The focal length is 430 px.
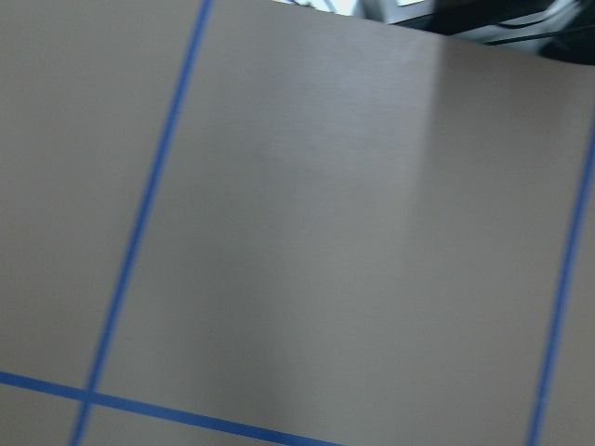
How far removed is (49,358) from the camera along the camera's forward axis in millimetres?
385

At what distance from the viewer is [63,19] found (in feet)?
1.363

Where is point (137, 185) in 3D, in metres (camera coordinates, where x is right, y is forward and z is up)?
(-0.150, 0.402, 0.034)

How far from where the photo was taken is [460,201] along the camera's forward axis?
407mm

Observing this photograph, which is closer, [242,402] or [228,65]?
[242,402]

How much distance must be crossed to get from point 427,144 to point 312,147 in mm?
110

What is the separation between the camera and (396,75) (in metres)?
0.416

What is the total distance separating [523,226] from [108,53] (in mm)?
430

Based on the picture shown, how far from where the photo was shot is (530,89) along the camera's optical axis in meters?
0.417

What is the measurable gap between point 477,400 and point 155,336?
0.299 metres

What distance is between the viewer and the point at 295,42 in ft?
1.370

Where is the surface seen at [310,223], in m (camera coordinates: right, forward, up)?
(0.012, 0.402, -0.002)

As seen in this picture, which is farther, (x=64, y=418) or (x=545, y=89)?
(x=545, y=89)

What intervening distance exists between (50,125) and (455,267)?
15.88 inches

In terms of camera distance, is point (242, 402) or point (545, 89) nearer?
point (242, 402)

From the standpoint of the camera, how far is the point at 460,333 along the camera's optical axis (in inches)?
15.59

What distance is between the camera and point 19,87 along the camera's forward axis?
408mm

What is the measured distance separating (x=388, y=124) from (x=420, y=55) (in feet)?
0.254

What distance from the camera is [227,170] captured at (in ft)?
1.327

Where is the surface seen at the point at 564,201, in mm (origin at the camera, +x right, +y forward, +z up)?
(255, 409, 19)

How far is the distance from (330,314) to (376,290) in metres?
0.049
